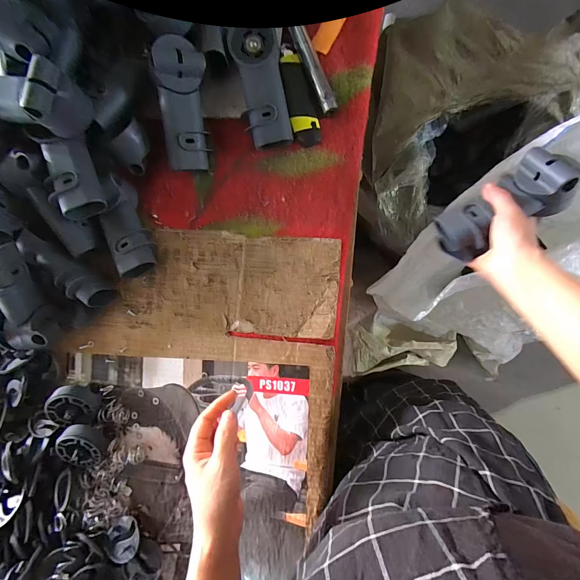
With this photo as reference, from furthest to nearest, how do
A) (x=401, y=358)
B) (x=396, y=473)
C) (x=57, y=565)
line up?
(x=401, y=358) → (x=57, y=565) → (x=396, y=473)

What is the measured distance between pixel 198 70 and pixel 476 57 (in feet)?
1.635

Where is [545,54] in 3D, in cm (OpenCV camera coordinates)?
(42.7, -39.3, 52.8)

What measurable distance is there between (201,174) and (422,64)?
0.482 metres

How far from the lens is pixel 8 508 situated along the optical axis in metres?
0.460

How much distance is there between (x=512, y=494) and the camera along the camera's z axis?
28.5 centimetres

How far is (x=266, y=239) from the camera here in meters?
0.463

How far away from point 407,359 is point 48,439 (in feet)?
2.788

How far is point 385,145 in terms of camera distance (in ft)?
1.957

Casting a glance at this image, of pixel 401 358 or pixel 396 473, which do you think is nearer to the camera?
pixel 396 473

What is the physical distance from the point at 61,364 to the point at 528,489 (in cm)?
61.9

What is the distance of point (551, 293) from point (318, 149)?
1.098 ft

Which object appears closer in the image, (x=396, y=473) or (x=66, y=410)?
(x=396, y=473)

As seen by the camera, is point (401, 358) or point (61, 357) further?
point (401, 358)

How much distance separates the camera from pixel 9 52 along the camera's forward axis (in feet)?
1.249

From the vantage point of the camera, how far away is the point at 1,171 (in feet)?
1.404

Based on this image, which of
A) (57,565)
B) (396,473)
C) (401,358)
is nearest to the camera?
(396,473)

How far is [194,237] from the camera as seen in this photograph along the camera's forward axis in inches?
18.82

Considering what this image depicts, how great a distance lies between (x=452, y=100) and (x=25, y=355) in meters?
0.841

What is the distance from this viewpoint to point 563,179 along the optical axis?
14.07 inches

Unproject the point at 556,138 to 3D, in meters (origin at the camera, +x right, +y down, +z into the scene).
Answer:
(0.401, -0.228, 0.477)

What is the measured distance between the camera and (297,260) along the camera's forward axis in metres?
0.455

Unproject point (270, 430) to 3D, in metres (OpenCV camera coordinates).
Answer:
(-0.027, 0.198, 0.447)
